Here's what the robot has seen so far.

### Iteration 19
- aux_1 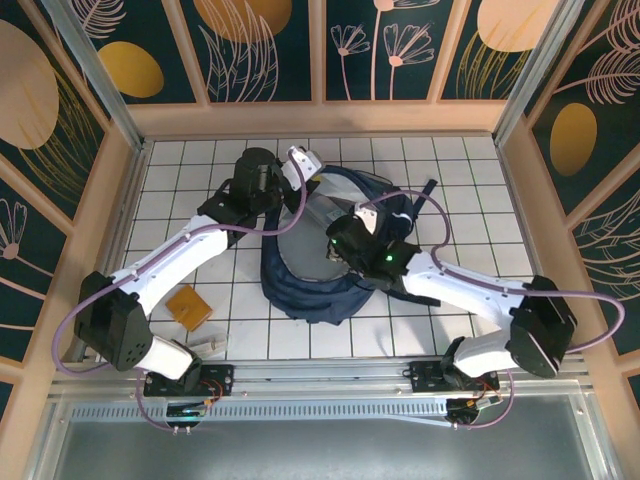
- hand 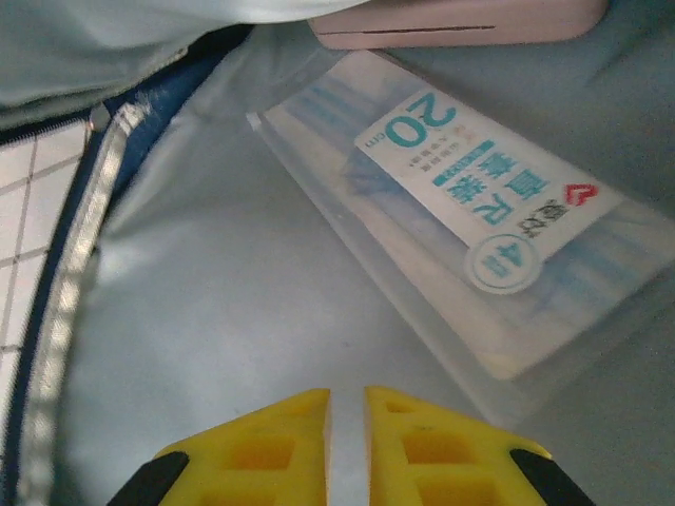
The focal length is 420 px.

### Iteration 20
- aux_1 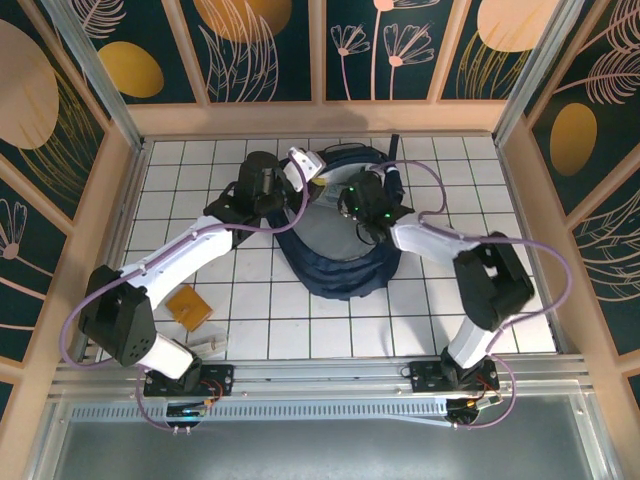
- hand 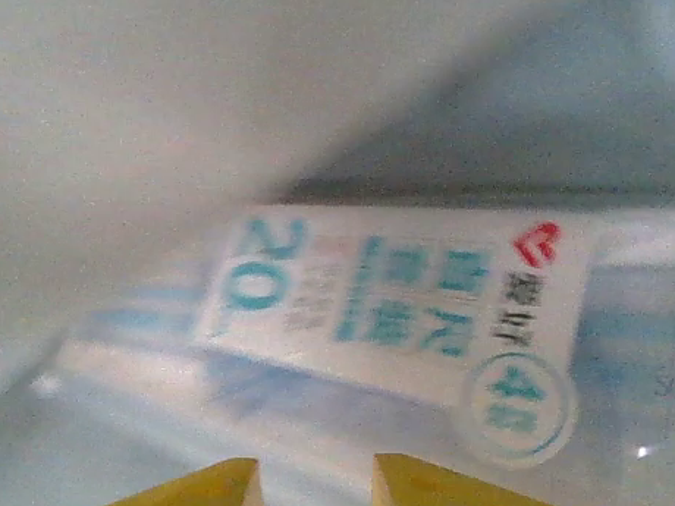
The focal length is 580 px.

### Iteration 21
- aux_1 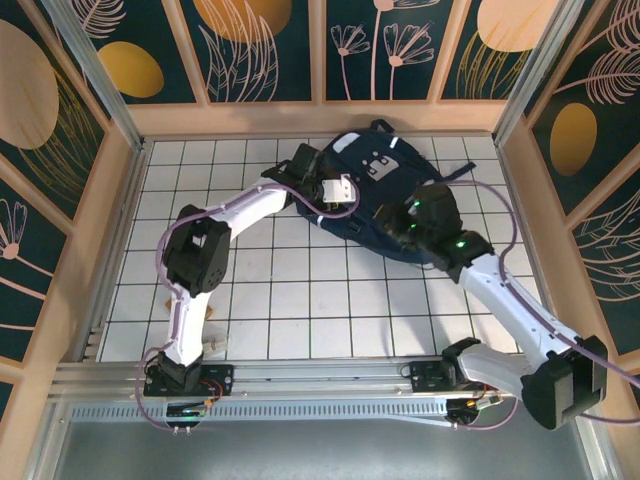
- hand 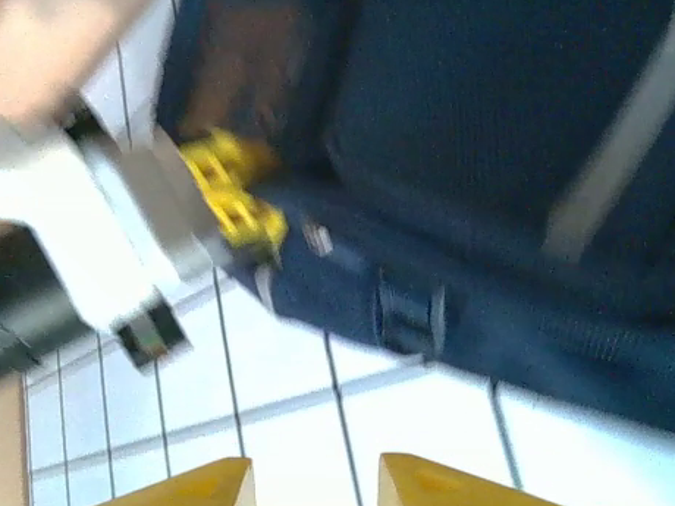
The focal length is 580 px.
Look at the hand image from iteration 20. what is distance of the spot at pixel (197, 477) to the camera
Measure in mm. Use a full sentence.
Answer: Seen from the camera, the spot at pixel (197, 477) lies at a depth of 82 millimeters.
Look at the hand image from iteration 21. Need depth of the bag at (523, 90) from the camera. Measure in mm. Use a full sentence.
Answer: From the lens, the bag at (523, 90) is about 216 millimeters away.
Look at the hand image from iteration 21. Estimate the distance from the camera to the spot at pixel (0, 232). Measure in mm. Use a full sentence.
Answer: From the look of it, the spot at pixel (0, 232) is 215 millimeters from the camera.
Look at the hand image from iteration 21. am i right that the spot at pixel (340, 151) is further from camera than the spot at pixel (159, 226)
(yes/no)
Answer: yes
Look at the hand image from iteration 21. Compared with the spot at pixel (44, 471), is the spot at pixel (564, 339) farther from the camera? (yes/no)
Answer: no
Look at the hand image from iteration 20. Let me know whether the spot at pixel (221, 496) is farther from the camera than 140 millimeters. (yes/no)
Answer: no
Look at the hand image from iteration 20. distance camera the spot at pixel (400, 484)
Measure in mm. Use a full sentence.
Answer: From the look of it, the spot at pixel (400, 484) is 78 millimeters from the camera.
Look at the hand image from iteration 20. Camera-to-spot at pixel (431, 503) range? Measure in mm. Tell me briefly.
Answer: The depth of the spot at pixel (431, 503) is 73 millimeters.
